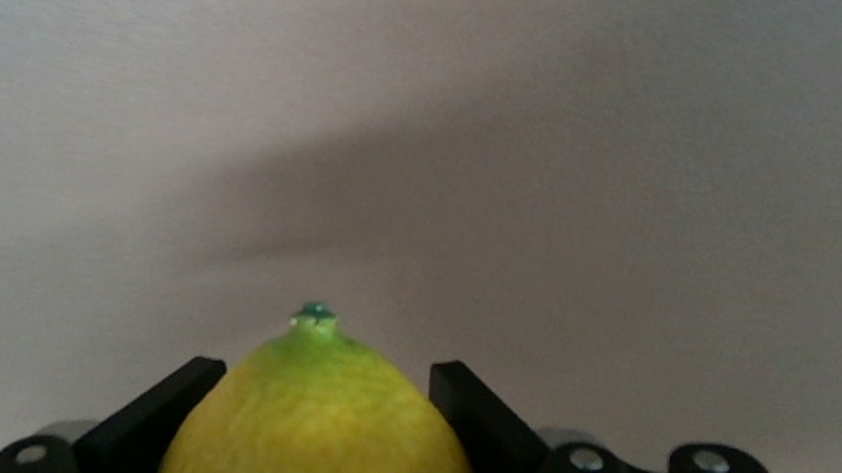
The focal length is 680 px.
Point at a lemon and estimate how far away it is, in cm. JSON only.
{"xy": [312, 449], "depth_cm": 10.3}
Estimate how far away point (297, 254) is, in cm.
20.9
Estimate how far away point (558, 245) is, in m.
0.21
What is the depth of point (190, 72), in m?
0.19
